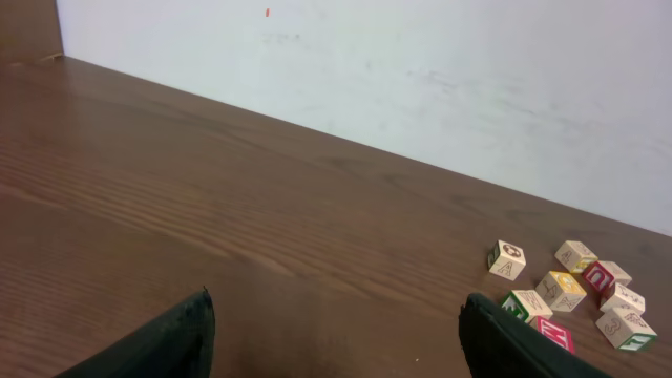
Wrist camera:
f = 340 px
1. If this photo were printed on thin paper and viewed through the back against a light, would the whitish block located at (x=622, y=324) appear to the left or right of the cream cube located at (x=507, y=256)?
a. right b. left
b
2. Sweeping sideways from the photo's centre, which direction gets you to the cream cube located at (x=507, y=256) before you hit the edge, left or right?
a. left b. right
b
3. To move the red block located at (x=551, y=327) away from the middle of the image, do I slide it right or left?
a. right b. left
a
